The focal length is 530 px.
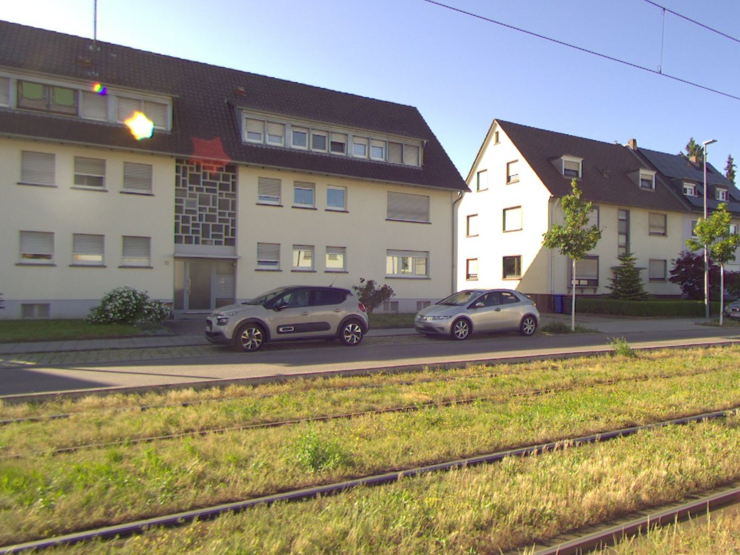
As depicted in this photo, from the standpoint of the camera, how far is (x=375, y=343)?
13.2 metres

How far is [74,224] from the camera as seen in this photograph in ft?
64.7

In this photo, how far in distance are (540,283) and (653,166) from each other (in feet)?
50.6

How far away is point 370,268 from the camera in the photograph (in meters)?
24.7

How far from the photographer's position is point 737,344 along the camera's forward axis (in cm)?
1250

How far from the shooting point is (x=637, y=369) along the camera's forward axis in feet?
28.6

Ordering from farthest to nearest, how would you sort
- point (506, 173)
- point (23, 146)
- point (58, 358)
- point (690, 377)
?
point (506, 173), point (23, 146), point (58, 358), point (690, 377)

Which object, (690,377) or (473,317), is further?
(473,317)

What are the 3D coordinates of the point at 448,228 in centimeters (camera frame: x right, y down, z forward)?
(399, -238, 2654)

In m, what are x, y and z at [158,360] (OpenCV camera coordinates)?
(-3.87, 1.47, 10.19)

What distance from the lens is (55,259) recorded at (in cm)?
1949

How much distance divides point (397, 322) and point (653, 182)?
85.4ft

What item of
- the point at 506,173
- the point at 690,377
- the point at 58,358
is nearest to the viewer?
the point at 690,377

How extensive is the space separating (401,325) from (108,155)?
40.4 ft

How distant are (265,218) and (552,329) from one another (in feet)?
41.1

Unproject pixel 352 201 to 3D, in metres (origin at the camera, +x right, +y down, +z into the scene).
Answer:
(-0.75, -3.33, 24.29)

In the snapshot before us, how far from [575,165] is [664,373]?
84.7ft

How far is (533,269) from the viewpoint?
29.9m

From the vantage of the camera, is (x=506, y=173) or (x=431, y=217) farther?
(x=506, y=173)

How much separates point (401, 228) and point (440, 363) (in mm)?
16531

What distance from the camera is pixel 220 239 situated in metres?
22.2

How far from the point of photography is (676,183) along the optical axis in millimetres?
35497

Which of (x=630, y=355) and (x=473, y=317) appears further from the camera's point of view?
(x=473, y=317)
